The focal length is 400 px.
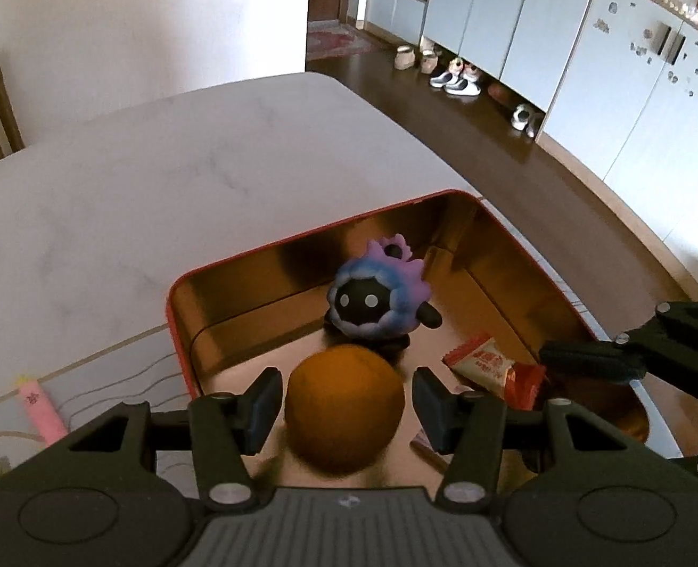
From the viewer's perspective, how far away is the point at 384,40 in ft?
7.81

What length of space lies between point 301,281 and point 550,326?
144 millimetres

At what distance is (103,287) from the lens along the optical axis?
0.767 ft

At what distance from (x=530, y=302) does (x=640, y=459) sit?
0.541 ft

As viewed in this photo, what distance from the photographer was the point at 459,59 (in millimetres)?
2005

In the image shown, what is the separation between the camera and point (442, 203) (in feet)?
0.76

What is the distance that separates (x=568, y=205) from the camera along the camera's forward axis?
1.54 m

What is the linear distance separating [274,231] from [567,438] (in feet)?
0.78

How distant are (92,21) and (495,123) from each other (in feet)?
6.12

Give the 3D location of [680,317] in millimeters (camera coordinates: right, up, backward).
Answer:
(147, -15, -130)

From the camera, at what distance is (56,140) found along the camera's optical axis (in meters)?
0.32

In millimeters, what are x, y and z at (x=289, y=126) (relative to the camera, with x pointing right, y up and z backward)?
(-57, 151, -358)

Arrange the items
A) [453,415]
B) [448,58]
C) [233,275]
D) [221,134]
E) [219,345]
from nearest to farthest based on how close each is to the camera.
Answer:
[453,415] → [233,275] → [219,345] → [221,134] → [448,58]

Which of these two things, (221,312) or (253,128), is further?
(253,128)

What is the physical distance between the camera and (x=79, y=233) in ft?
0.85

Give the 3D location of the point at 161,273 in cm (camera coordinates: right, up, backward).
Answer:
(-12.6, 0.7, -24.7)

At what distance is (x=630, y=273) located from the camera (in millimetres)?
1346

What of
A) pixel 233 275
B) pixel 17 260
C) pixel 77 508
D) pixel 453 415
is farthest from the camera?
pixel 17 260

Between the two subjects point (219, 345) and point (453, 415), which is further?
point (219, 345)

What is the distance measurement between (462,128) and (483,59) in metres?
0.49

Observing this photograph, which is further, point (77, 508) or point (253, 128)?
point (253, 128)

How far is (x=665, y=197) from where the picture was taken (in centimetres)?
128.9

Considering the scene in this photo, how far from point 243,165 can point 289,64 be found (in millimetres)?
974
